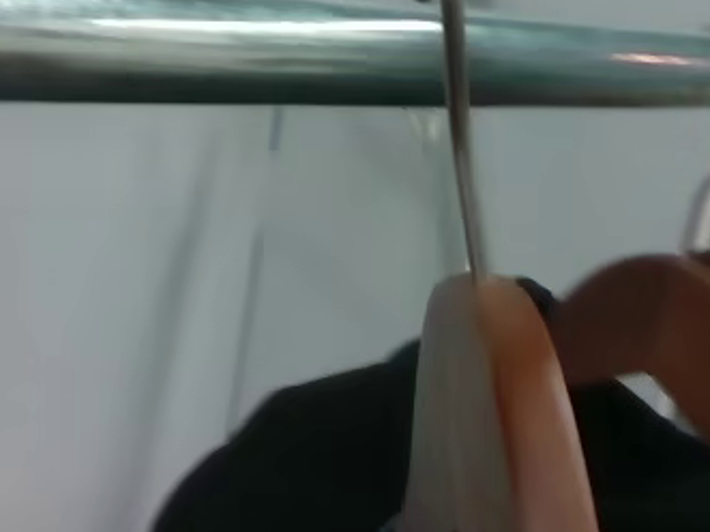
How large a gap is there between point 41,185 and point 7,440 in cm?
21.3

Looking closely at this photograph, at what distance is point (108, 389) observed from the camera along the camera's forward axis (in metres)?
1.123

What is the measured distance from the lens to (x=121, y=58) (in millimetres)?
247

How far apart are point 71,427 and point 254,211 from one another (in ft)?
0.847

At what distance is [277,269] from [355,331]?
102 mm

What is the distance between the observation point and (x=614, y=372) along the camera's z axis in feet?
1.607

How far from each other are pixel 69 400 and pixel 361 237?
0.285m

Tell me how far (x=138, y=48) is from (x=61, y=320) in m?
0.834

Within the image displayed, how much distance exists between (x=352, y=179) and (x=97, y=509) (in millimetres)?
368

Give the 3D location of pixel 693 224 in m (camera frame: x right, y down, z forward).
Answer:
(0.238, -0.030, 0.950)

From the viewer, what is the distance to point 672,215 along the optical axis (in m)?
0.958

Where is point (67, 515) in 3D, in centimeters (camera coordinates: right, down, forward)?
(-24.8, 21.6, 113.3)

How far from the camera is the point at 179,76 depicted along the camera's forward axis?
10.20 inches

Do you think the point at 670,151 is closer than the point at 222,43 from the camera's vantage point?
No

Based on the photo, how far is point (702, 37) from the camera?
0.422 metres

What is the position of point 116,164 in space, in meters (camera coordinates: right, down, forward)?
(-0.193, -0.083, 1.052)

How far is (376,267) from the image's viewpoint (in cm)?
113.9

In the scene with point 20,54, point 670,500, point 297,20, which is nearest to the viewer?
point 20,54

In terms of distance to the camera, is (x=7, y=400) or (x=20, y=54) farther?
(x=7, y=400)

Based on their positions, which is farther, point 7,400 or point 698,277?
point 7,400

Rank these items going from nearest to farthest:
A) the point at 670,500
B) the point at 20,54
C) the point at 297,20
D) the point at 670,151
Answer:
the point at 20,54 → the point at 297,20 → the point at 670,500 → the point at 670,151

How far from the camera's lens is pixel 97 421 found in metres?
1.125

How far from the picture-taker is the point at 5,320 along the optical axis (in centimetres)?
100.8
